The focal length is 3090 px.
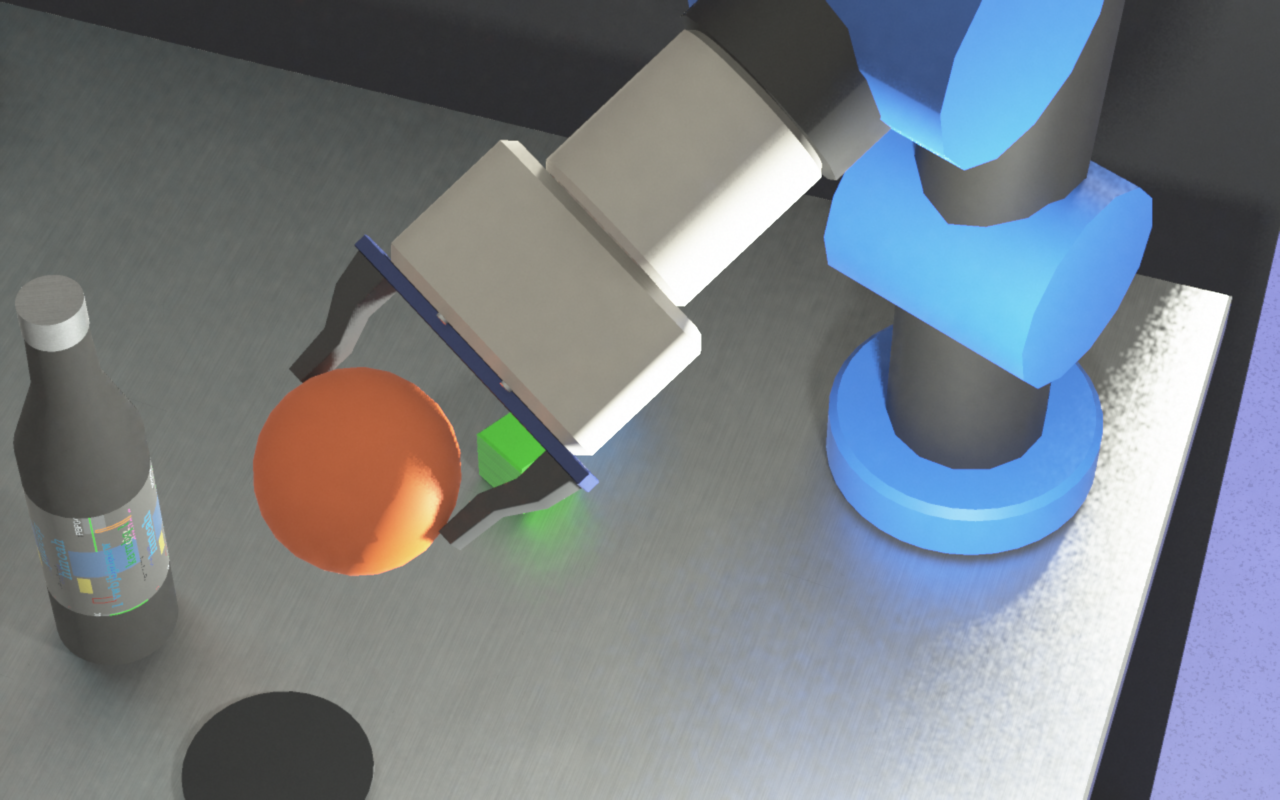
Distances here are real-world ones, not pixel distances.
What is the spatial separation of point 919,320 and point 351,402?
468 mm

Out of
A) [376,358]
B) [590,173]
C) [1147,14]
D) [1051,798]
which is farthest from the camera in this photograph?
[1147,14]

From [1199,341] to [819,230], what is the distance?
215mm

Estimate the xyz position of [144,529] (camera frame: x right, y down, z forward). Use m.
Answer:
(-0.232, 0.061, 1.448)

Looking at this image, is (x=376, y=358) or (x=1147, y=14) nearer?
(x=376, y=358)

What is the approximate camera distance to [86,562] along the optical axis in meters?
1.44

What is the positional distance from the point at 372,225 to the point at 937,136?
673 millimetres

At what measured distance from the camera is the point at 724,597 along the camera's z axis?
5.028ft

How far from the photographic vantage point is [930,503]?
1527 mm

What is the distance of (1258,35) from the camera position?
1.76 metres

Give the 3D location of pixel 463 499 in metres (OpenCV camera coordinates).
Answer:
(-0.090, 0.051, 1.573)

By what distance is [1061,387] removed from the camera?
5.170 feet

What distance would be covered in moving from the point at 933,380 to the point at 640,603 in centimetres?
18.2

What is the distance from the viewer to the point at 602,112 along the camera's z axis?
1097 mm

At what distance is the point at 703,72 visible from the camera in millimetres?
1079

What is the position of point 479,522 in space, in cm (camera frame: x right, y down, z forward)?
(-5.7, 4.3, 109.0)

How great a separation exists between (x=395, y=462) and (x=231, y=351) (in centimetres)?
58.4

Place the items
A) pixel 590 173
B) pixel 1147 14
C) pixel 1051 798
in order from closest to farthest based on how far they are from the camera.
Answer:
pixel 590 173 < pixel 1051 798 < pixel 1147 14

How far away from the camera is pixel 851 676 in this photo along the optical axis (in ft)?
4.93

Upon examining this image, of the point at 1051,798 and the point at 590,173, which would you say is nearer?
the point at 590,173

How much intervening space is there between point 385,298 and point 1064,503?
0.53 meters

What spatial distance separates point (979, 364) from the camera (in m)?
1.48
